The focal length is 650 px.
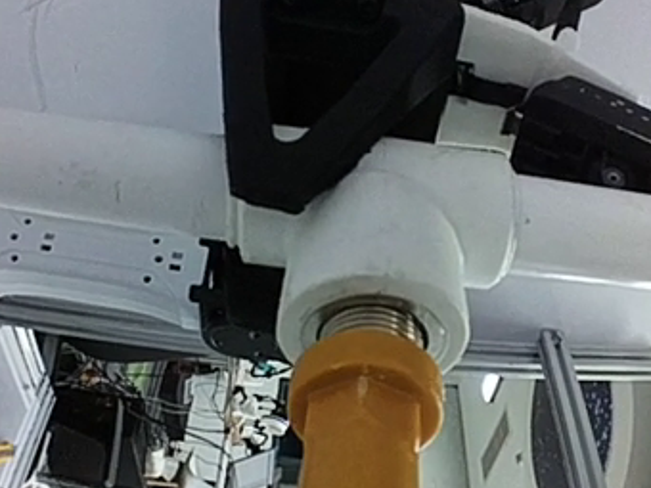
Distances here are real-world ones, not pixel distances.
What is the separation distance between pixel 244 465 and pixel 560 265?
8.988 feet

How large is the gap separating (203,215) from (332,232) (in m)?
0.035

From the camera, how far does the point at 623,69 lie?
1.833 ft

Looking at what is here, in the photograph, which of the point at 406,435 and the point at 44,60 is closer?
the point at 406,435

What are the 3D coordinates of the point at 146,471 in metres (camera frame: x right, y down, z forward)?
(-0.825, 1.053, 2.815)

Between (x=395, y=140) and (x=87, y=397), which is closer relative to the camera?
(x=395, y=140)

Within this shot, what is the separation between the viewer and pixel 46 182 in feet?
0.461

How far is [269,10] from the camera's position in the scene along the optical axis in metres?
0.160

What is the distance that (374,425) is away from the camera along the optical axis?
0.092 metres

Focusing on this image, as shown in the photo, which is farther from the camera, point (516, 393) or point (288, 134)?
point (516, 393)

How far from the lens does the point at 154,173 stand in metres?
0.141

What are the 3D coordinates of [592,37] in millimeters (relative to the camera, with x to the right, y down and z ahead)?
(245, -188, 542)

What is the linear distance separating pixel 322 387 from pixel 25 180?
0.088 m

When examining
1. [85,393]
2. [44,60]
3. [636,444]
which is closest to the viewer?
[44,60]

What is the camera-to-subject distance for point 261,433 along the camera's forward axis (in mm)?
2896

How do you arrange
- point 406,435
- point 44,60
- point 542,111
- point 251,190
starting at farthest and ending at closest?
1. point 44,60
2. point 542,111
3. point 251,190
4. point 406,435

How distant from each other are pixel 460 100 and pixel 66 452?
8.918 ft

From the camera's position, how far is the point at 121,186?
14.1 cm

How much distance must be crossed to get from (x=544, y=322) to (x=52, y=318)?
62.5 centimetres

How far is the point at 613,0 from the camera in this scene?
517 millimetres

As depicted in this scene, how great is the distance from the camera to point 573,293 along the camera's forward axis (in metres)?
0.745

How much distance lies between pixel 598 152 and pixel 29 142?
149 millimetres

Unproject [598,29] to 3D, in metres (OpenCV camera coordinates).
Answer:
(0.248, -0.193, 0.536)
